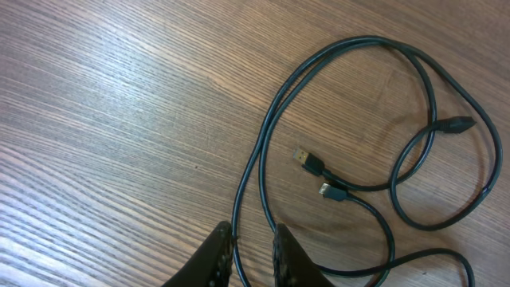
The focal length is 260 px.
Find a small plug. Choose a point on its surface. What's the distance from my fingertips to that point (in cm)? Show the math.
Where the fingertips would meet: at (252, 235), depth: about 9.5 cm
Small plug: at (456, 124), depth: about 26.1 cm
Forward = object depth - fingertip depth = 26.1 - 9.5 = 16.6 cm
Right of the fingertips: about 20.6 cm
Down from the fingertips: about -5.4 cm
Straight-line distance = sqrt(forward^2 + right^2 + down^2) = sqrt(16.6^2 + 20.6^2 + (-5.4)^2) = 27.0 cm
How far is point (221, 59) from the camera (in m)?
0.242
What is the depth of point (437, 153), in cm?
27.7
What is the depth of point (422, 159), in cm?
27.0
